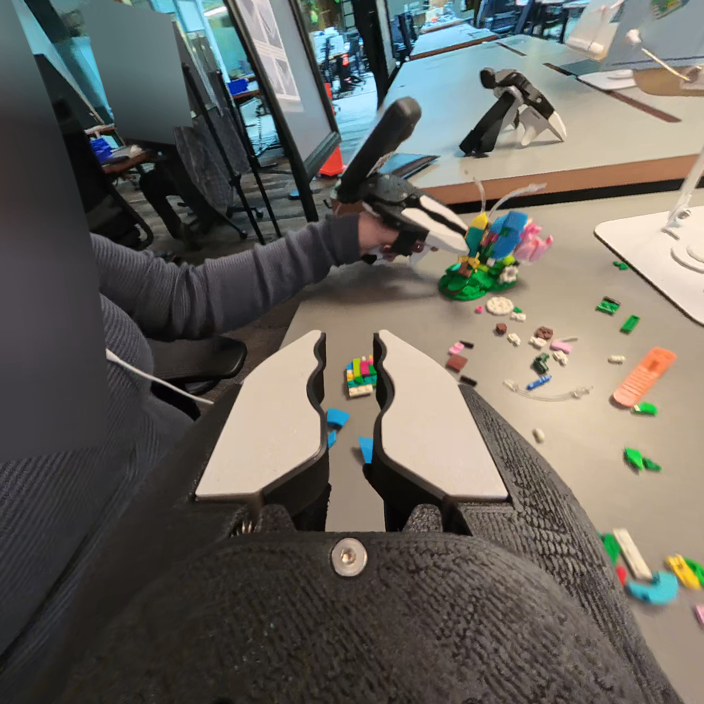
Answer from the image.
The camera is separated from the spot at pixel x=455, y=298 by 37.5 centimeters.
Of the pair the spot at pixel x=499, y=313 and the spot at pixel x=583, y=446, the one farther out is the spot at pixel x=499, y=313.
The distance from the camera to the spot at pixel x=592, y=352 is 28.7 centimeters.
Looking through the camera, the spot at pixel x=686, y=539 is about 18.5 centimeters away.
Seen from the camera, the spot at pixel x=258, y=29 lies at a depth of 37.0 centimeters.
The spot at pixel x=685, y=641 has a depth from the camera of 15.8 centimeters.
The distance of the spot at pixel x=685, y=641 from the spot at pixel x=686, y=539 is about 5.5 centimeters.
